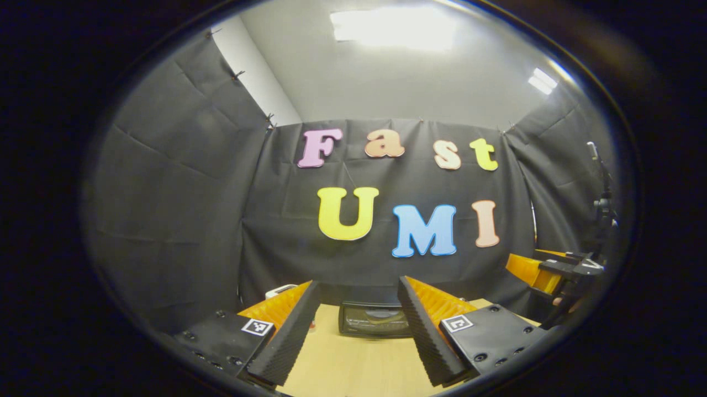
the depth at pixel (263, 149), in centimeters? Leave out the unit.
122.4

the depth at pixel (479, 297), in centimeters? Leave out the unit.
69.3

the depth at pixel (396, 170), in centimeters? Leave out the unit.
105.4

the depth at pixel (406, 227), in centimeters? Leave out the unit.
92.1

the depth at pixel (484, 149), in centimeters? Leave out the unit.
102.9

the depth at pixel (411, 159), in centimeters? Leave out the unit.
107.3

